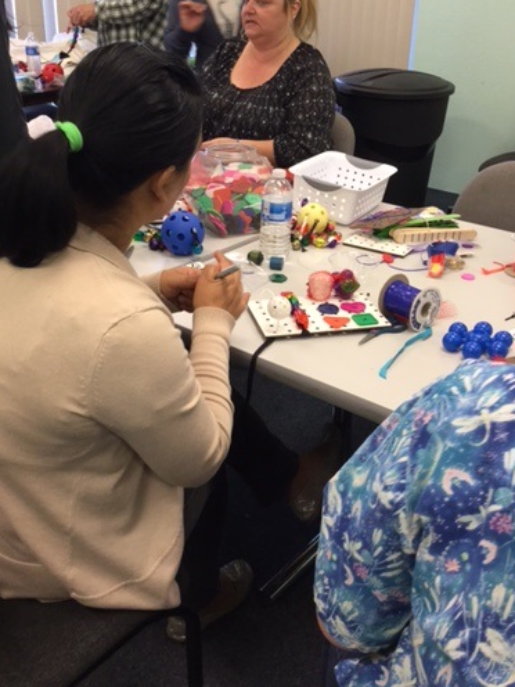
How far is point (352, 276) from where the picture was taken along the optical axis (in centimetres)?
149

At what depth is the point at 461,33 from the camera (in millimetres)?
3700

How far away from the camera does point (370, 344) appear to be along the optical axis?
4.24 feet

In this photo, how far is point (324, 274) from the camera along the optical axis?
145 cm

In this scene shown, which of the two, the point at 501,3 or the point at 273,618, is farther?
the point at 501,3

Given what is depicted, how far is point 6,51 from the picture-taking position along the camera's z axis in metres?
1.39

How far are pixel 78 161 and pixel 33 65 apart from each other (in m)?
2.50

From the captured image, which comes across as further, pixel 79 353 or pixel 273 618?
pixel 273 618

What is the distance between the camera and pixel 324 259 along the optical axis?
5.43ft

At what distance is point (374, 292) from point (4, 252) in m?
0.82

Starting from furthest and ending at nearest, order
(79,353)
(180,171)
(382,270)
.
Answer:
(382,270)
(180,171)
(79,353)

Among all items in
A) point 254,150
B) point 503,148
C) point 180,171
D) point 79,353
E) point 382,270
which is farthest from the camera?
point 503,148

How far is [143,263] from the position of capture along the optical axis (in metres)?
1.60

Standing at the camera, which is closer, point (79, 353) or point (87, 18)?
point (79, 353)

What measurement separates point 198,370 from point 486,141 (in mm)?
3268

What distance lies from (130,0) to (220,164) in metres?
1.58

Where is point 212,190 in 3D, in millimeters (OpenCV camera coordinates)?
(-113, -385, 1799)

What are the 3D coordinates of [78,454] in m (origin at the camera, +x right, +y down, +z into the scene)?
(-0.23, 0.14, 0.91)

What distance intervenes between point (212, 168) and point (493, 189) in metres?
0.78

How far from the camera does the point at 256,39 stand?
7.62 feet

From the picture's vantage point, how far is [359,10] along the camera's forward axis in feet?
12.9

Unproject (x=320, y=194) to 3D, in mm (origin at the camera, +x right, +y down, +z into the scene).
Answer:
(163, -385, 1856)

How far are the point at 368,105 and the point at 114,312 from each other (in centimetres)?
286
